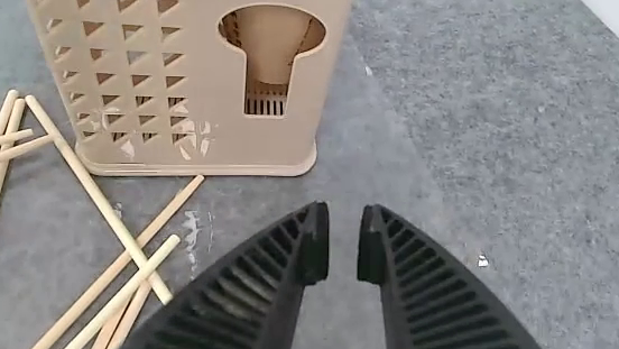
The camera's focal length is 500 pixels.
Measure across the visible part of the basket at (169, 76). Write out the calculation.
True span ≈ 13.8 cm
Edges: (29, 13), (349, 13)
Span in pixels = 349 - 29 = 320 px
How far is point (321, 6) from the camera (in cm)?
23.3
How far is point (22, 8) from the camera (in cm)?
36.9
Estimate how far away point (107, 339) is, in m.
0.24
